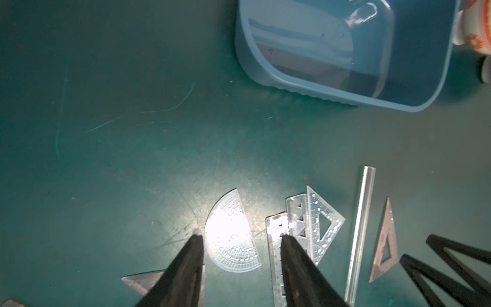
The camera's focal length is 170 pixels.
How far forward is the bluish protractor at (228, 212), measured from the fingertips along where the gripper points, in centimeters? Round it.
9 cm
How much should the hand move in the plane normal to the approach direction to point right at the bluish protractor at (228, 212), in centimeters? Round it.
left 2 cm, then down 7 cm
